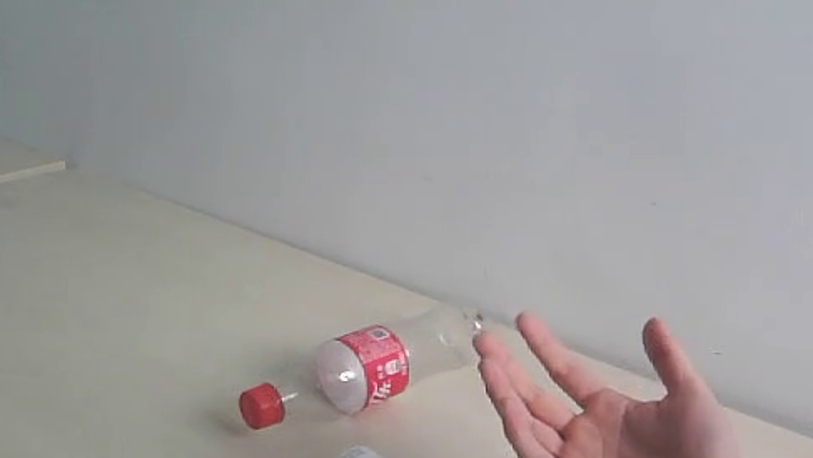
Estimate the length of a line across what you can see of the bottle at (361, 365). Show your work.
Real span ≈ 5.7 cm
Edge pixels: (347, 334), (377, 401)
Span in pixels = √((377 - 347)² + (401 - 334)²) = 73 px
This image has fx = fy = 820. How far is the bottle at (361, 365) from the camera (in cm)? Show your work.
Distance from the camera = focal length × real span / span in pixels = 820 × 5.7 / 73 = 64.0 cm
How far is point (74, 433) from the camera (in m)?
0.590
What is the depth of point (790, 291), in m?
0.696
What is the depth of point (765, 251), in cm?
69.1
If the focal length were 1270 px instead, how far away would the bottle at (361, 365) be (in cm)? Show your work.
Distance from the camera = focal length × real span / span in pixels = 1270 × 5.7 / 73 = 99.2 cm
